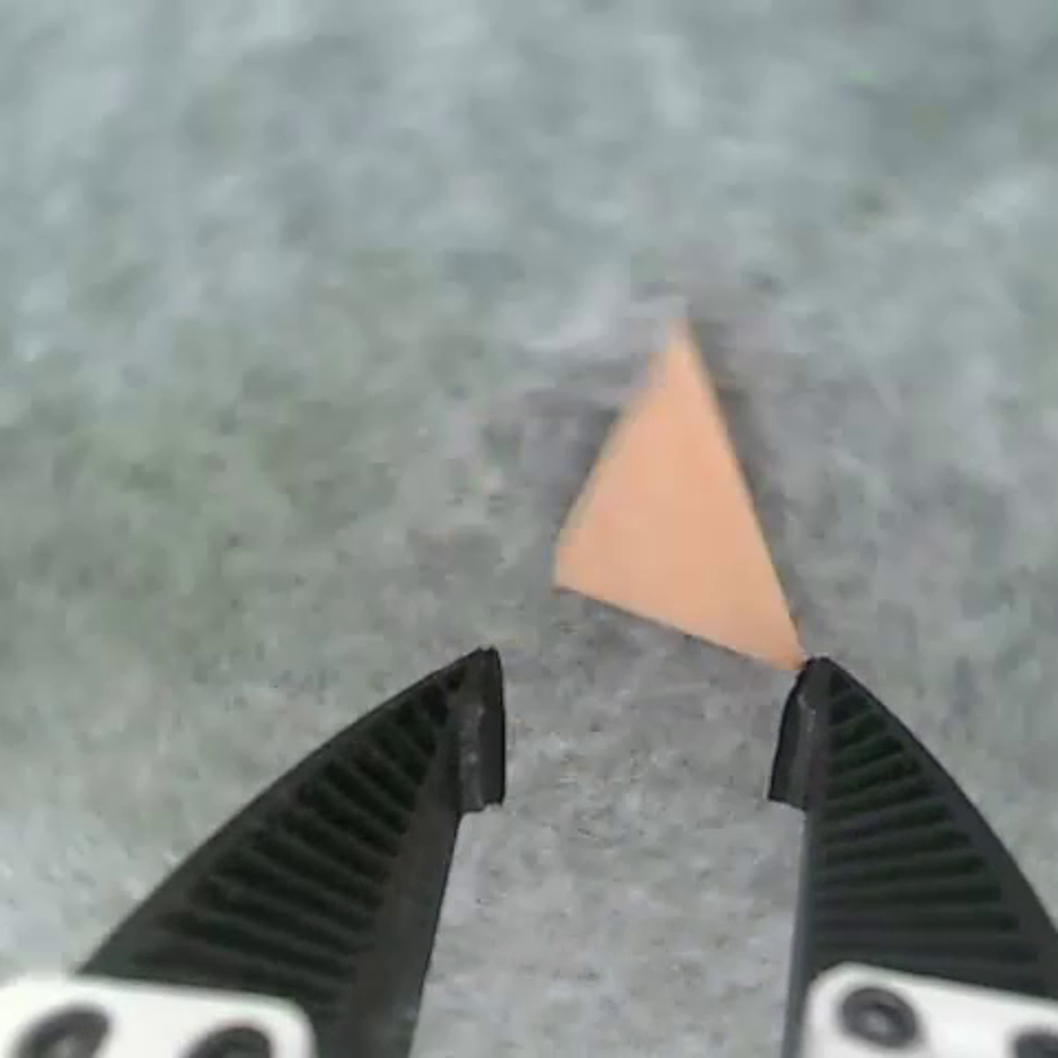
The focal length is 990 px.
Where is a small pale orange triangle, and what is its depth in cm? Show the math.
Position in the image: (675, 519)
Endpoints: (557, 555), (747, 491)
Apparent size = √((747 − 557)² + (555 − 491)²) = 200 px
True size ≈ 2.6 cm
Depth = focal length × true size / apparent size = 990 × 2.6 / 200 = 12.9 cm
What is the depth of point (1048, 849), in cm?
14.5
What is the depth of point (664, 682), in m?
0.138
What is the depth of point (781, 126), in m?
0.108
